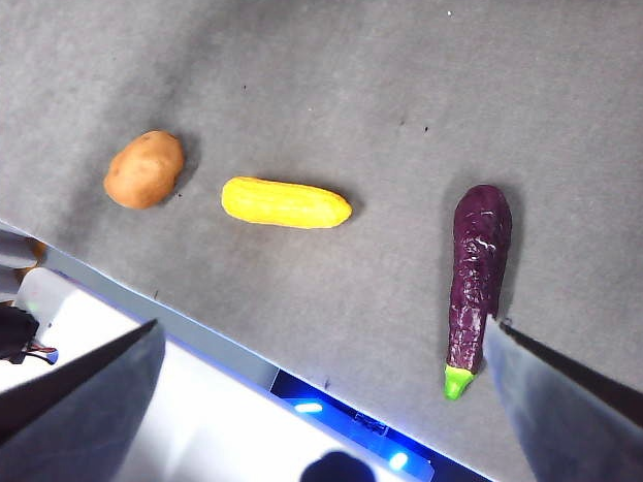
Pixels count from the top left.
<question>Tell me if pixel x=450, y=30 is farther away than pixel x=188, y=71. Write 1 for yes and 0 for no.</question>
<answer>0</answer>
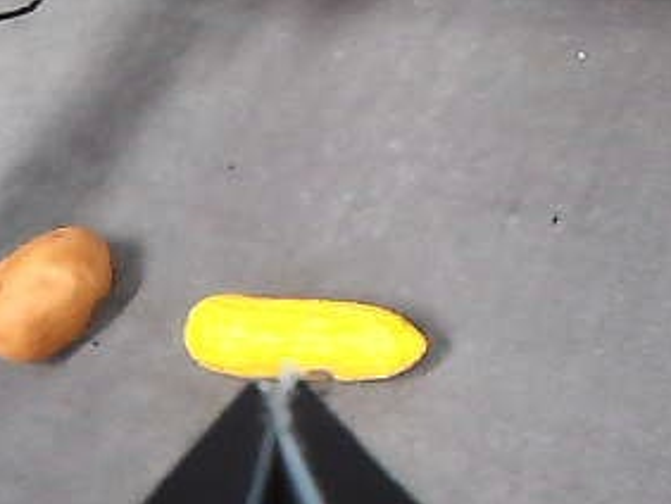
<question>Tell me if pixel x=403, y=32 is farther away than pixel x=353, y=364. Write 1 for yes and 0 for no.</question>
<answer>1</answer>
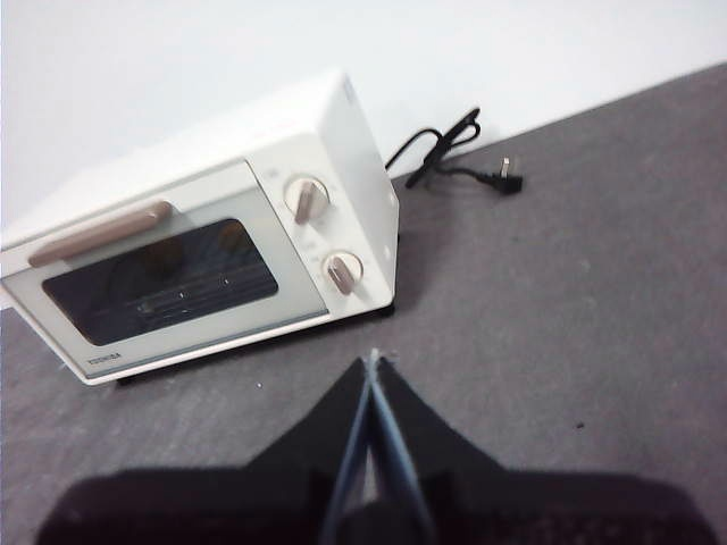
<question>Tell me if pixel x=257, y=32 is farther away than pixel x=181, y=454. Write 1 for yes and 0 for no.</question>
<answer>1</answer>
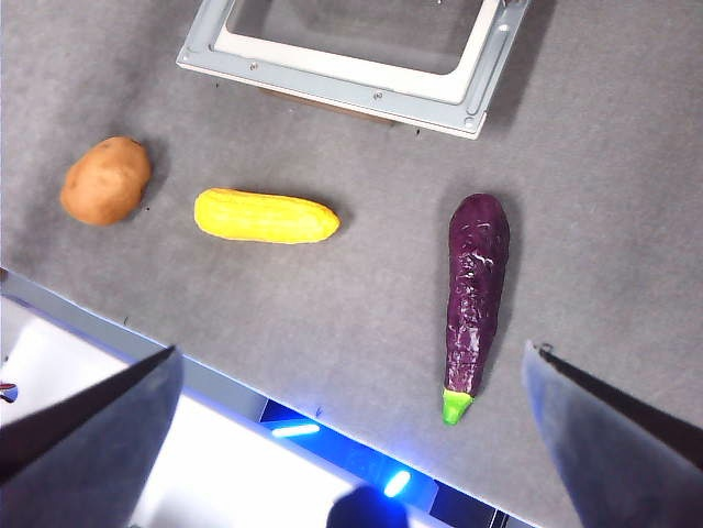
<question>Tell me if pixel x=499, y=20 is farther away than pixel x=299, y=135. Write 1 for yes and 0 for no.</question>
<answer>0</answer>
